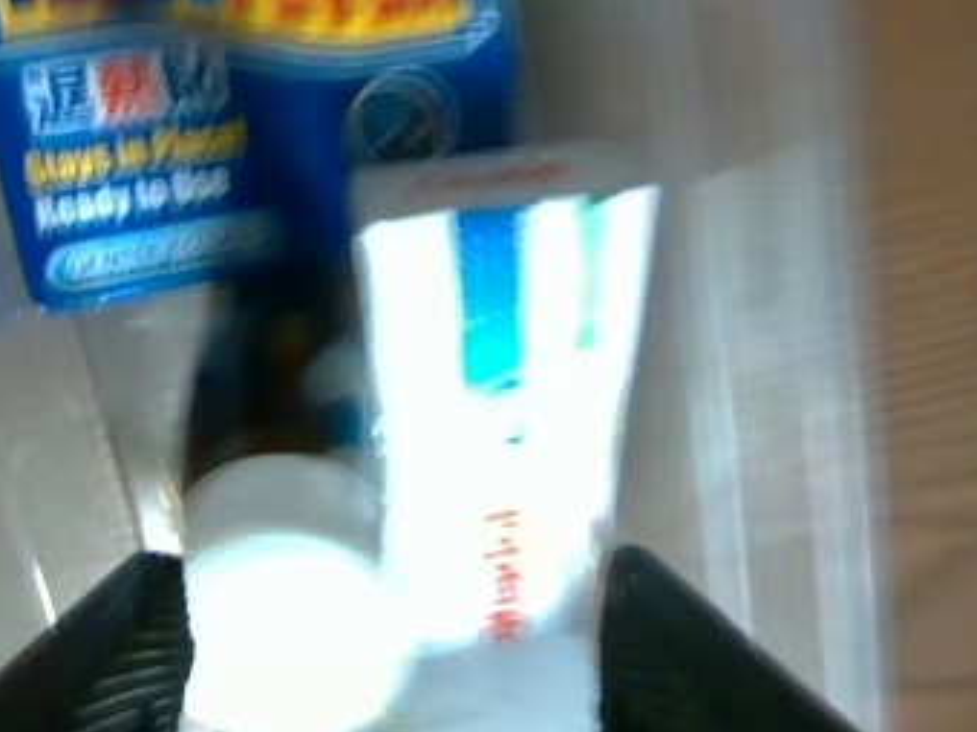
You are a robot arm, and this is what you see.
Compared with the jaws, is the container at (12, 404) on the left or the right? Answer in JSON. -> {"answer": "left"}
